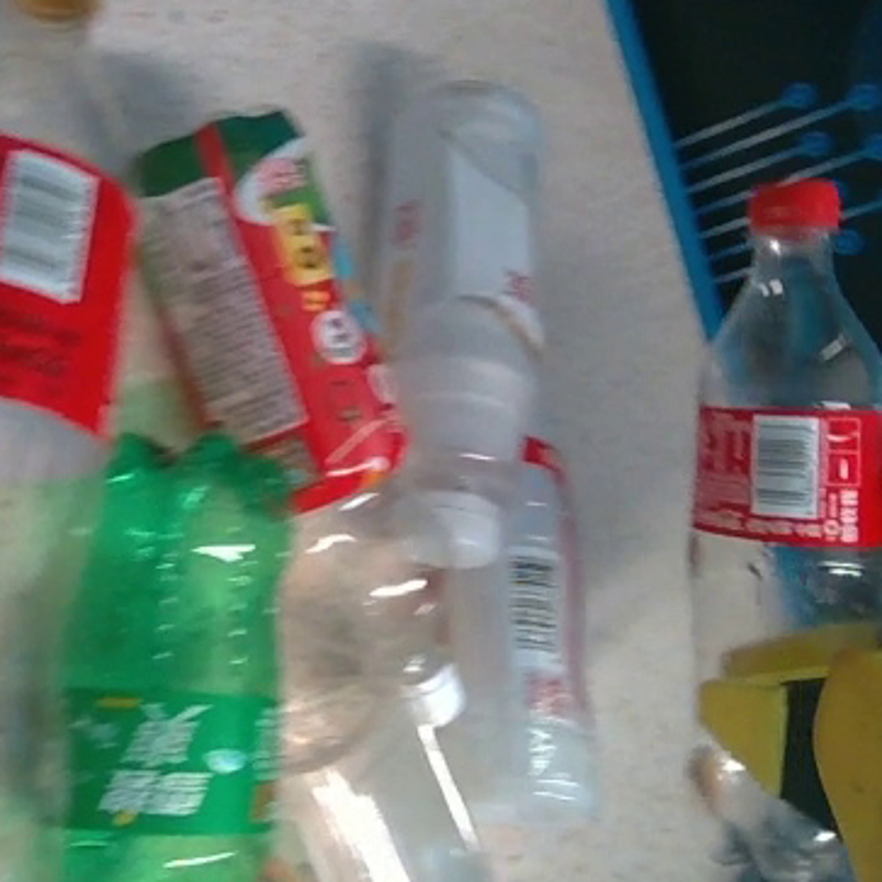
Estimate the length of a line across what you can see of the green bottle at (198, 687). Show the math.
Actual size: about 5.5 cm
Opposite edges: (60, 680), (279, 692)
Apparent size = sqrt((279 - 60)^2 + (692 - 680)^2) = 219 px
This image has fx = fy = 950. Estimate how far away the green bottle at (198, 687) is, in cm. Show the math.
Distance from the camera = focal length * actual size / apparent size = 950 * 5.5 / 219 = 23.9 cm
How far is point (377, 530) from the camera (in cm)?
33.7
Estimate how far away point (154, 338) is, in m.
0.318
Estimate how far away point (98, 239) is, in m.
0.227
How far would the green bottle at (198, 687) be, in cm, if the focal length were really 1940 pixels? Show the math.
Distance from the camera = focal length * actual size / apparent size = 1940 * 5.5 / 219 = 48.7 cm
